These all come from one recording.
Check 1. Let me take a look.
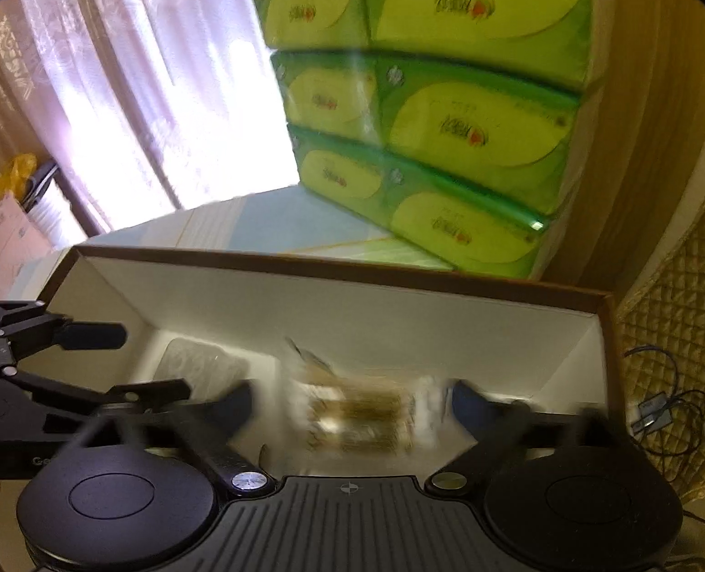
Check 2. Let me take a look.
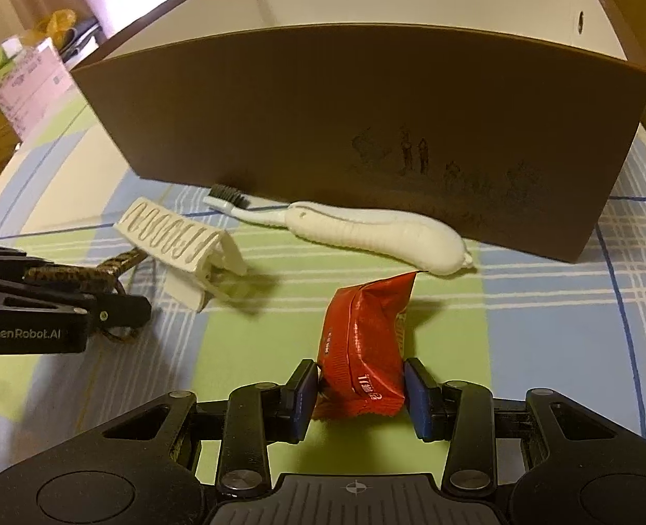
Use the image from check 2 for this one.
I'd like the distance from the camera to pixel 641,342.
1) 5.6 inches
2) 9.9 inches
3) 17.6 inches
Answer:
1
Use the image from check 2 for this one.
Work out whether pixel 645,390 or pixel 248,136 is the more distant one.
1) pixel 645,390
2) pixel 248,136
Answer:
2
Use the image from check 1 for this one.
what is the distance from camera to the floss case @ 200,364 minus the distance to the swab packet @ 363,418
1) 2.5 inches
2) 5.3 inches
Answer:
2
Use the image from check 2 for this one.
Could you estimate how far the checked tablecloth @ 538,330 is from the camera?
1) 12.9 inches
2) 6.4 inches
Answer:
2
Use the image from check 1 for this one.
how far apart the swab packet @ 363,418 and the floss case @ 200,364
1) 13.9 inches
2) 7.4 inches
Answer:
2
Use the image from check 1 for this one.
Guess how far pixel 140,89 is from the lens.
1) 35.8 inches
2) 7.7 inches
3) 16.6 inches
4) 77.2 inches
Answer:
1
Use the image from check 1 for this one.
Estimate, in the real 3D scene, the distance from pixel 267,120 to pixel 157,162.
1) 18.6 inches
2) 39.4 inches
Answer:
1
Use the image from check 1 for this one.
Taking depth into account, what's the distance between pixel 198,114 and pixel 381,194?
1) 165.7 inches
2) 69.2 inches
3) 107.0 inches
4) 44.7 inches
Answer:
4
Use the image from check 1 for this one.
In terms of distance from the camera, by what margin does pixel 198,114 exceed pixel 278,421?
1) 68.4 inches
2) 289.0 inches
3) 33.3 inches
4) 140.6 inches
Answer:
3
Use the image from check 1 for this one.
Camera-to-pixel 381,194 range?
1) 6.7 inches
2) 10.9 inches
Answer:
2
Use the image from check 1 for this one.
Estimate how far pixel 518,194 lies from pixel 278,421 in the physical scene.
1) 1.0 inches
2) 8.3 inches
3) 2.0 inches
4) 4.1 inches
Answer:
2
